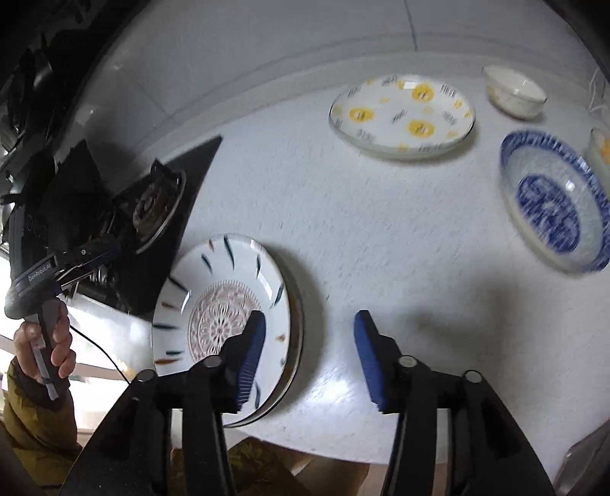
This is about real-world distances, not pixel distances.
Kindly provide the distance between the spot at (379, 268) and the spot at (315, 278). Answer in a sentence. The distance from the spot at (379, 268) to the spot at (315, 278) is 7.0 cm.
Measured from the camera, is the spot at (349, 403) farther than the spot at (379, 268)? no
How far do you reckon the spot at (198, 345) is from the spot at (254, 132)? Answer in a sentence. Taking depth into account, the spot at (198, 345) and the spot at (254, 132) are 40.3 cm apart.
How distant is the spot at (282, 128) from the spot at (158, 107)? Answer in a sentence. The segment joining the spot at (158, 107) and the spot at (282, 128) has a length of 41.4 cm.
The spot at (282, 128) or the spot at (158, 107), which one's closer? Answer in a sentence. Comparing how far the spot at (158, 107) and the spot at (282, 128) are from the camera, the nearer is the spot at (282, 128).
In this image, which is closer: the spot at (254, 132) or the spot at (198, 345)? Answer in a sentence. Of the spot at (254, 132) and the spot at (198, 345), nearest the camera position is the spot at (198, 345).
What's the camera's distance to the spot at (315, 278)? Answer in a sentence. Measured from the camera, the spot at (315, 278) is 25.5 cm away.
